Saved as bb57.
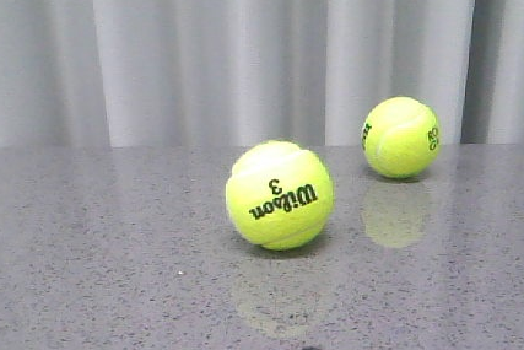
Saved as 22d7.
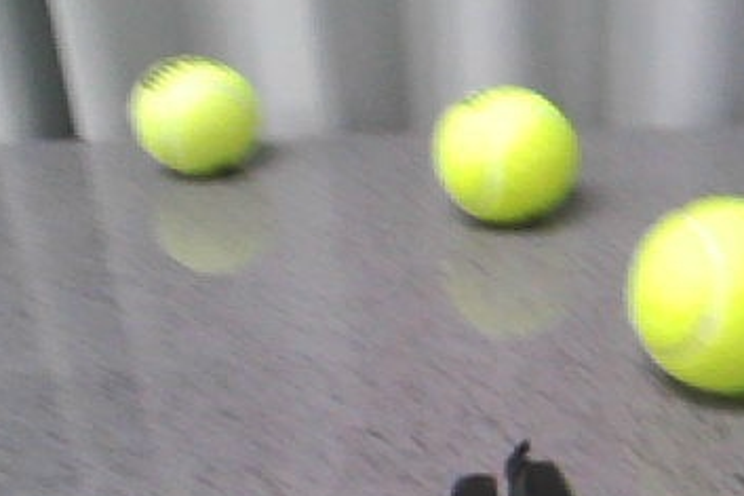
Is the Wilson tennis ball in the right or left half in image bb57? right
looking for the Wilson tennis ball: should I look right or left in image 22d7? left
